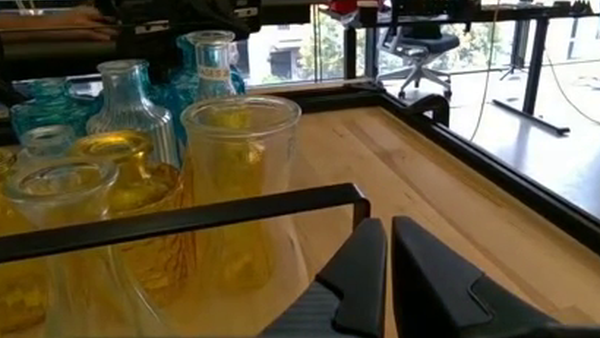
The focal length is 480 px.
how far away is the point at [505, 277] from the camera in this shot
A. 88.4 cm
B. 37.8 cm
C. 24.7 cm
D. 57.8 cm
B

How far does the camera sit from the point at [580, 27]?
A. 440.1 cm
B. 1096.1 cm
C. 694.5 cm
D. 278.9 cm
A

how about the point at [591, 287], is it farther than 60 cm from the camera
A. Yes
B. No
B

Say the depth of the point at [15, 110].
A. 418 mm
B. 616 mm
A

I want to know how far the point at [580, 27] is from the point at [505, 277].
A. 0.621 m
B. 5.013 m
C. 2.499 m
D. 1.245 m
B

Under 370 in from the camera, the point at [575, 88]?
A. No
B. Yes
B

